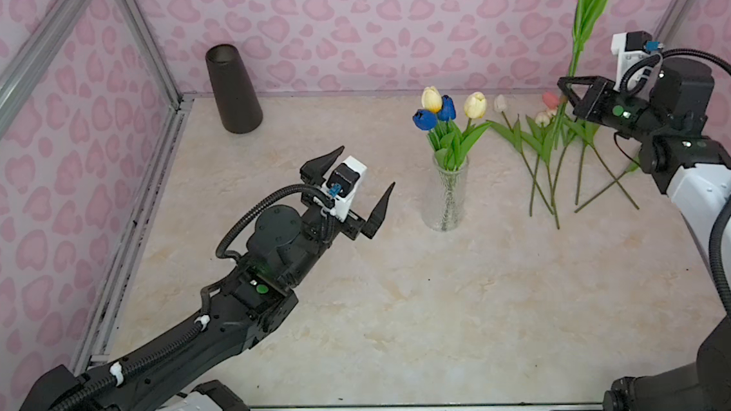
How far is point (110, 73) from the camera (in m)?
0.998
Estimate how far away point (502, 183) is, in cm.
106.0
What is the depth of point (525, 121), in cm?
117.5
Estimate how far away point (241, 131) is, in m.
1.143
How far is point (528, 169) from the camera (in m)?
1.080
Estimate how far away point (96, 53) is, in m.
0.948
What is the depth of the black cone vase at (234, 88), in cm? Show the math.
Edge pixels: (221, 42), (247, 133)
True span ~ 22.2 cm
Span in pixels = sqrt((247 - 221)**2 + (133 - 42)**2) = 95 px
Focal length ~ 480 px
Depth = focal length * true span / span in pixels = 480 * 22.2 / 95 = 112.2 cm
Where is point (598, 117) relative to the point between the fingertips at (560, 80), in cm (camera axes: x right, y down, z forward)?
2.8, 6.4, -7.9
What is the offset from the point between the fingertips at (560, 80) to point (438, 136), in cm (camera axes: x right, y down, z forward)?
-20.2, 9.3, 2.7
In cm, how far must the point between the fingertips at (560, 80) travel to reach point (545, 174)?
32.6
